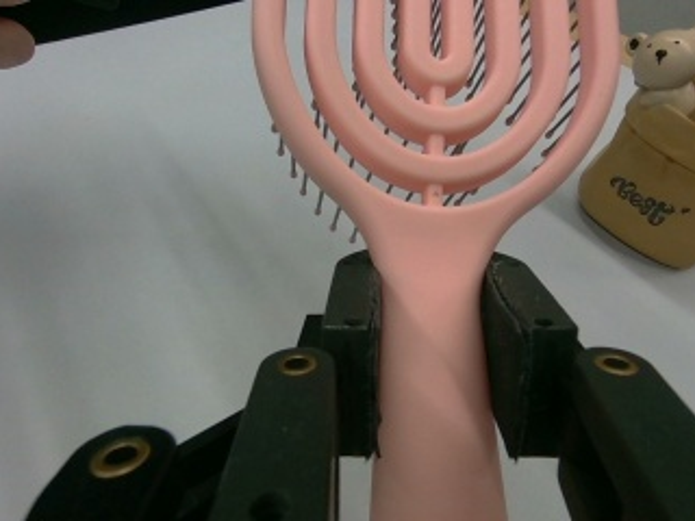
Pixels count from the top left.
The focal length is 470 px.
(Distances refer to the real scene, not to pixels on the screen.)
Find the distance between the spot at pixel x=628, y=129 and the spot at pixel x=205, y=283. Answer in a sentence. My estimate is 22.0 cm.
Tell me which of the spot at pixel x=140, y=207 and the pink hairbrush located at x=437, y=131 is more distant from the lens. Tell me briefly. The spot at pixel x=140, y=207, I'd say.
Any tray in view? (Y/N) N
